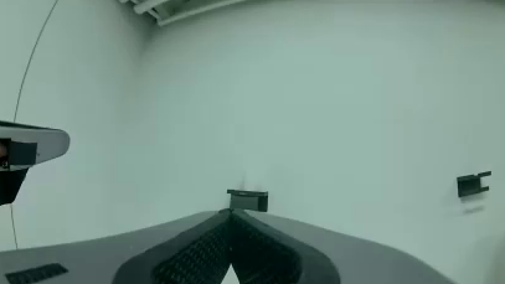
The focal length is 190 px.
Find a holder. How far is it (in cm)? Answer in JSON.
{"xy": [248, 200], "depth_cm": 80.2}
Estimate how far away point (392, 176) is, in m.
0.673
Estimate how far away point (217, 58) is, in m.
1.212
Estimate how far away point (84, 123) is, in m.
1.055
